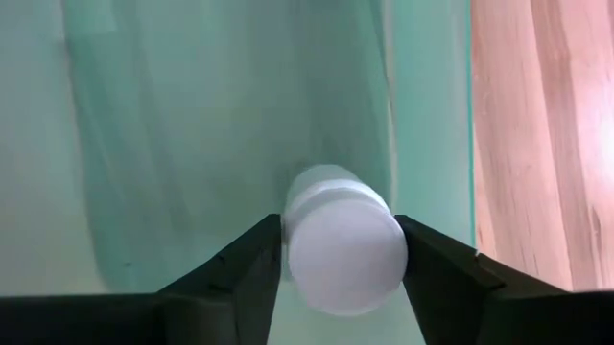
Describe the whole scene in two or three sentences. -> A small white object with a rounded end sits between the two black fingers of a gripper. Behind it is a pale green, glassy-looking surface, with a strip of light pinkish-brown wood grain on the right. The picture is slightly blurry.
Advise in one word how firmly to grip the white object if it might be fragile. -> Gently
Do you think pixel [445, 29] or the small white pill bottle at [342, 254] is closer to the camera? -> small white pill bottle at [342, 254]
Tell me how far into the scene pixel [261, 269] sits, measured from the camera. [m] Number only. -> 0.076
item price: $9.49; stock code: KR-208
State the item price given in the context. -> The item price is $9.49.
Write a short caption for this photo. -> White rounded object between black gripper fingers
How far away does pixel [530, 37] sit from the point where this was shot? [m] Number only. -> 0.172
